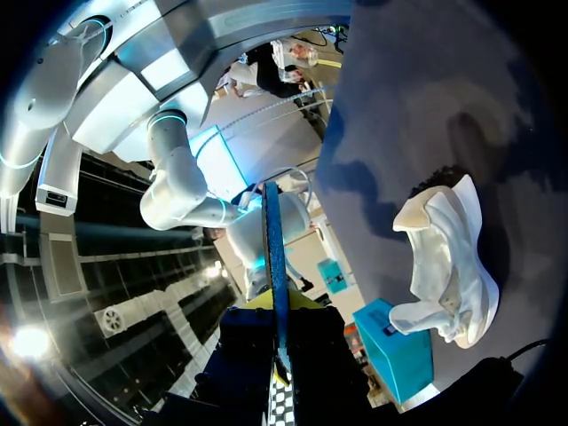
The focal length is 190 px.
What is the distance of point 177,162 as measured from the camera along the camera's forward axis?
1.203 feet

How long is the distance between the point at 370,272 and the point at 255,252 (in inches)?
21.36

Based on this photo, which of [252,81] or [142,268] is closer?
[252,81]

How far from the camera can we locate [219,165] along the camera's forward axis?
1.780m

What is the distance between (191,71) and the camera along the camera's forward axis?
11.46 inches

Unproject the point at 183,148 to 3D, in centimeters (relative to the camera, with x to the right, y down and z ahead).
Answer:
(-24.6, -17.0, 39.6)

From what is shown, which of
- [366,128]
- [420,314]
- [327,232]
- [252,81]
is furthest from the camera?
[252,81]

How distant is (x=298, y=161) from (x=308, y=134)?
416 millimetres

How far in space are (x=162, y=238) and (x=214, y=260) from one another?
2.244 metres

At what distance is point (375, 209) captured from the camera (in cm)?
45.4

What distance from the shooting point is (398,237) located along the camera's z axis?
0.392 metres

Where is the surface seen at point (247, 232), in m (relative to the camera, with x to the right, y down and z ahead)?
(-0.068, 0.030, 0.359)

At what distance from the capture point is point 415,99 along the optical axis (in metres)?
0.170

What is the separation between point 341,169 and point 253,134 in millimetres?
2007

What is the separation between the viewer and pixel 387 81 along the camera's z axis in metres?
0.196

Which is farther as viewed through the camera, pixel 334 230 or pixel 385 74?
pixel 334 230

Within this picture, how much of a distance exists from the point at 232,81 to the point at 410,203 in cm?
293.5

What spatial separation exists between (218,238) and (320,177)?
5.699 feet

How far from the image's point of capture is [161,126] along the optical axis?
38.3 cm

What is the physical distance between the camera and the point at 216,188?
1.871 meters

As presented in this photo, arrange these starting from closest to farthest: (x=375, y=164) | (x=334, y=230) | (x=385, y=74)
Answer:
(x=385, y=74) < (x=375, y=164) < (x=334, y=230)

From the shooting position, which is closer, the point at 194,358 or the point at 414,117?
the point at 414,117

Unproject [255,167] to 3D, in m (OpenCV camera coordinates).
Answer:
(-0.337, -0.617, 2.239)
